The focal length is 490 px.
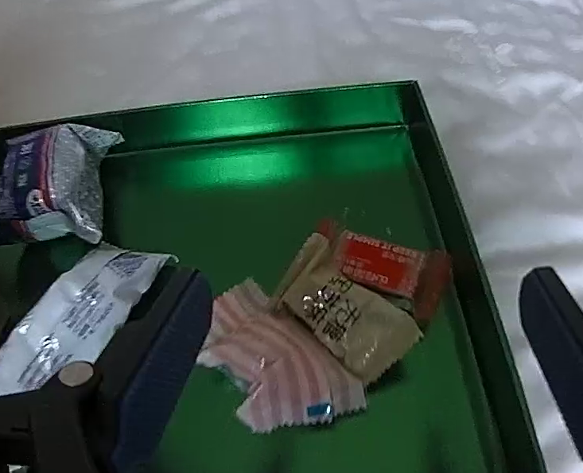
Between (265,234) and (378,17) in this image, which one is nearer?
(265,234)

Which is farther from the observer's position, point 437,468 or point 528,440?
point 437,468

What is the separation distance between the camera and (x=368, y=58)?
1.015 ft

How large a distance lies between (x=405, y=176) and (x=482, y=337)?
102 mm

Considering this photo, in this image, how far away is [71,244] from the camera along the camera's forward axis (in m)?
0.246

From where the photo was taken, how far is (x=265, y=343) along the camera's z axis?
0.185 m

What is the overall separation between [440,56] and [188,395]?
262mm

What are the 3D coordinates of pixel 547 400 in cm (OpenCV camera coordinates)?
(10.4, 7.5, 18.1)

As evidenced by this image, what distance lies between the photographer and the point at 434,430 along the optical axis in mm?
180

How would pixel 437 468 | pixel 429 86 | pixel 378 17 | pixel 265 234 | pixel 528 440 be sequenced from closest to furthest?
pixel 528 440 < pixel 437 468 < pixel 265 234 < pixel 429 86 < pixel 378 17

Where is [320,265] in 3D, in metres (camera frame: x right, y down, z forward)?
(0.012, 0.012, 0.206)

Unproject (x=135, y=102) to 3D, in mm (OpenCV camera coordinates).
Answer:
(-104, -83, 301)

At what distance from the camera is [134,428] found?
0.078m

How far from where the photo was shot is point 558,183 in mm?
244

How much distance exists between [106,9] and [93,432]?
384 mm

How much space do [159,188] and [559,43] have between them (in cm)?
30.9

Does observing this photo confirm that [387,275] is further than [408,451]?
Yes

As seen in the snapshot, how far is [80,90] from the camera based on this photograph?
312 millimetres

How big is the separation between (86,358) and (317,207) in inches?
5.30

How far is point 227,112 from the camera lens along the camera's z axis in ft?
0.865

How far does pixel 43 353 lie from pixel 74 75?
0.219m

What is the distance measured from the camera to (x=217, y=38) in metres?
0.330

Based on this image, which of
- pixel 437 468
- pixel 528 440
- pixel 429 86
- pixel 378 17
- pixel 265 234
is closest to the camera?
pixel 528 440
